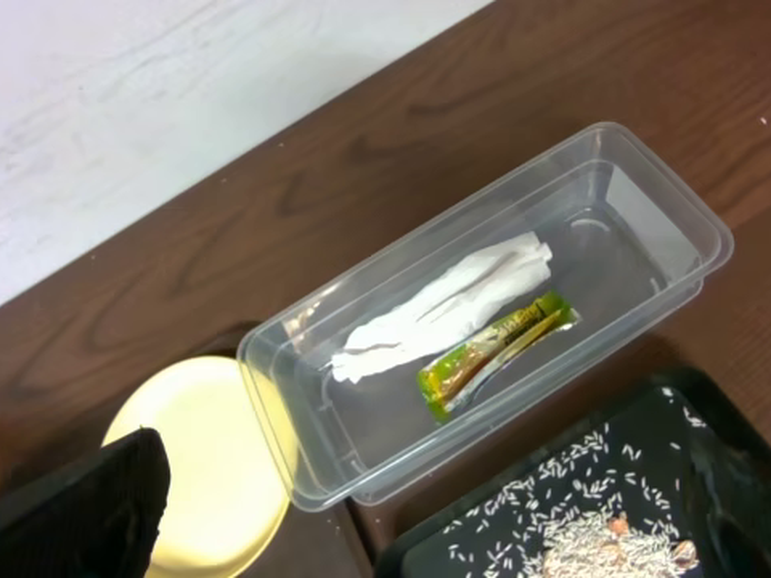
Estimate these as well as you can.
Input: Can you see if the yellow plate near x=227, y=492 is left of the fingertips? Return a boolean.
Output: True
Input: would 180 millimetres of forward travel leave the gripper short of the white tissue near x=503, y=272
Return a boolean.
Output: True
Input: For alignment with the white tissue, would you move the gripper left or right?
Output: Right.
Input: What's the approach-axis offset to the yellow plate from the fingertips, in mm?
Output: Approximately 251 millimetres.
Input: What's the tool-frame vertical offset between the gripper's line and the yellow plate, in mm?
Output: Down by 266 millimetres.
